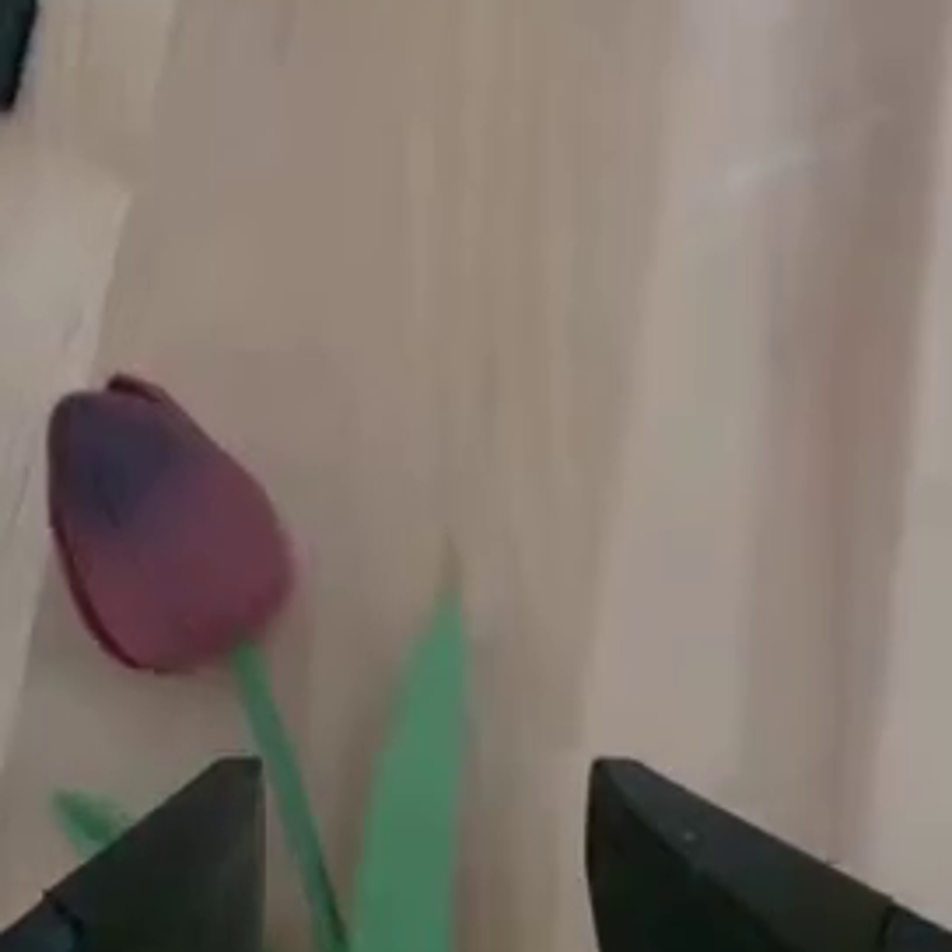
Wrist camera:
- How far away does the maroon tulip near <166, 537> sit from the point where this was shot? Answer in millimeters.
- 166 mm
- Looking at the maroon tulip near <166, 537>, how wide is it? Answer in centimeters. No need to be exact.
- 3 cm
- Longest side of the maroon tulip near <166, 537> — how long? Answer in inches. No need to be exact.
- 2 in
